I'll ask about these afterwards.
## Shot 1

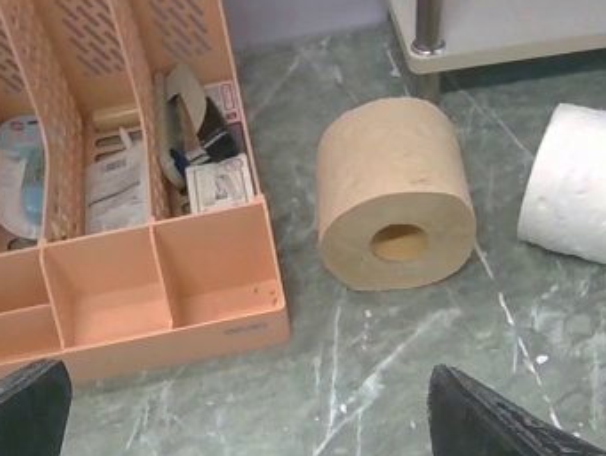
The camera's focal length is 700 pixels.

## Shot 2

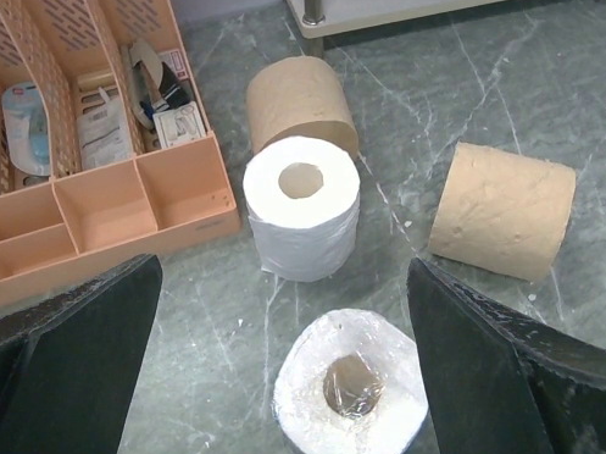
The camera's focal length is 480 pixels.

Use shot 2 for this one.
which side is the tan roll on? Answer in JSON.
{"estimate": "right"}
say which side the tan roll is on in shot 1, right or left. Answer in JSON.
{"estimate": "right"}
